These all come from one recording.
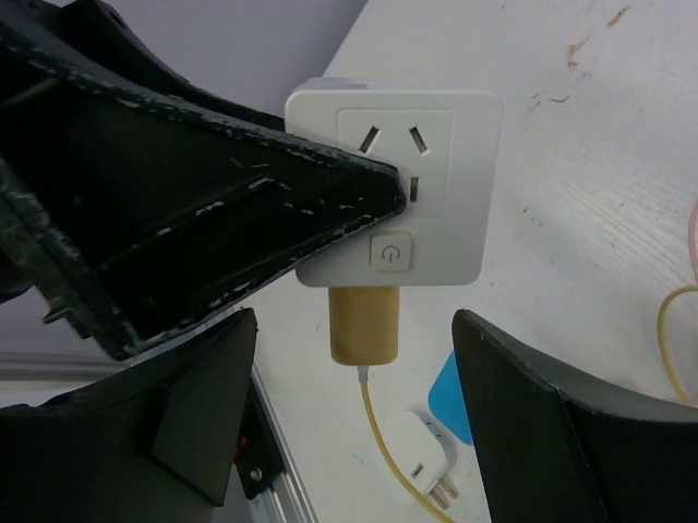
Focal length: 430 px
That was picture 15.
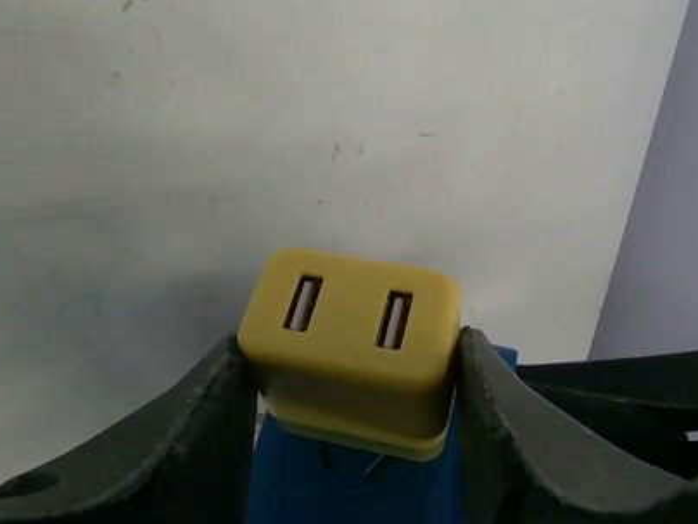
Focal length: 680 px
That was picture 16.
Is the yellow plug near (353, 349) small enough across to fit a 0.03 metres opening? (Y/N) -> N
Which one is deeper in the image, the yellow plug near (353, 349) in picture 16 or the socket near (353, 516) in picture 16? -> The socket is the more distant one.
